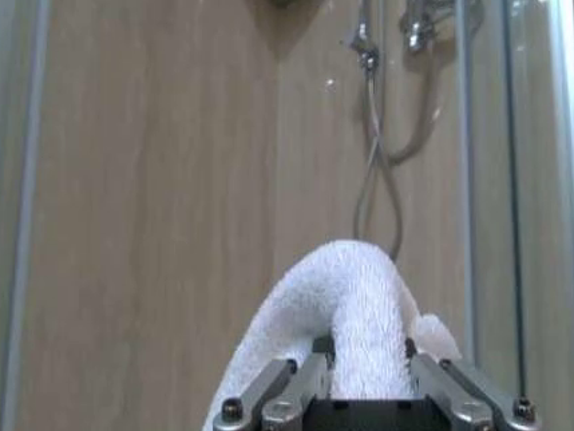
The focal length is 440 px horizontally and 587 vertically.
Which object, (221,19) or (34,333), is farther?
(221,19)

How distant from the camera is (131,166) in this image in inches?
44.40

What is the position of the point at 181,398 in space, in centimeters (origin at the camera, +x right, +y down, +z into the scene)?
(-27.2, 35.9, 117.7)

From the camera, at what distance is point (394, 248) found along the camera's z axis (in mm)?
1112

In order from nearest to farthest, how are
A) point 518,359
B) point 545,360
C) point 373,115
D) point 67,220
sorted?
1. point 518,359
2. point 545,360
3. point 67,220
4. point 373,115

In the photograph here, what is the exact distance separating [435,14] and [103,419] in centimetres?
106.8

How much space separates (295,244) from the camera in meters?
1.373

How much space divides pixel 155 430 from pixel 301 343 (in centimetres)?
102.1

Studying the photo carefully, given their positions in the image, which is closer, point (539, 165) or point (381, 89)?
point (539, 165)

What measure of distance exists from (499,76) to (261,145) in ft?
3.150

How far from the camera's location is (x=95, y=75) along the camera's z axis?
1.078m

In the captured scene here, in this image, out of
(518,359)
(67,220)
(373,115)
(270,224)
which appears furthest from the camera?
(270,224)

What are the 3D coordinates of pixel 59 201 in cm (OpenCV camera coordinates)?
(-49.1, -2.4, 100.5)

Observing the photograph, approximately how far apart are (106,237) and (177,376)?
0.326 meters

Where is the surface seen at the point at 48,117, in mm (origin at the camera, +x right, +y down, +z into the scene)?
(-511, -161, 999)

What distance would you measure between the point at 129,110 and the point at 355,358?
3.515ft

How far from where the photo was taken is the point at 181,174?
1.226 metres

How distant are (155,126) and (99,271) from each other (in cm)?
31.2

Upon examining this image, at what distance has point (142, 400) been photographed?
110.4 cm

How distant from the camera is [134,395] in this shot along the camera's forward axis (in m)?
1.092

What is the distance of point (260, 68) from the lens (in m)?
1.449

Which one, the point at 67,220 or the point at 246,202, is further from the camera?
the point at 246,202

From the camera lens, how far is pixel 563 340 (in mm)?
802
